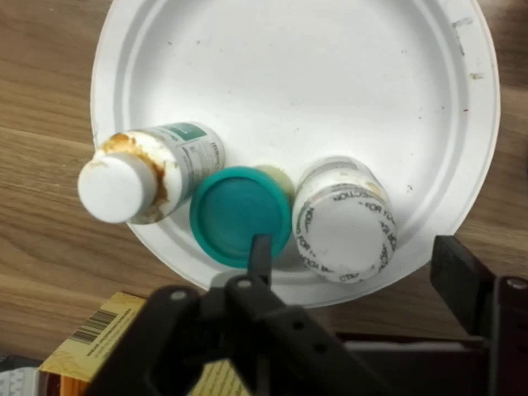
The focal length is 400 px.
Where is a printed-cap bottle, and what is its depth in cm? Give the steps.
Pixel: (344, 225)
Endpoints: (294, 235), (389, 208)
Apparent size = sqrt((389 - 294)^2 + (235 - 208)^2) = 99 px
Actual size ≈ 3.9 cm
Depth = focal length * actual size / apparent size = 400 * 3.9 / 99 = 15.8 cm
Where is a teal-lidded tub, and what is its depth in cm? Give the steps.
Pixel: (237, 212)
Endpoints: (192, 232), (288, 200)
Apparent size = sqrt((288 - 192)^2 + (232 - 200)^2) = 101 px
Actual size ≈ 5.1 cm
Depth = focal length * actual size / apparent size = 400 * 5.1 / 101 = 20.2 cm
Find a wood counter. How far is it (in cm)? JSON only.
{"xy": [13, 231], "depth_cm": 27.8}
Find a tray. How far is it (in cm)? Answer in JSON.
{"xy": [289, 71], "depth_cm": 22.8}
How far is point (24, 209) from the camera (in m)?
0.27
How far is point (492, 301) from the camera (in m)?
0.11
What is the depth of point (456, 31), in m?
0.20
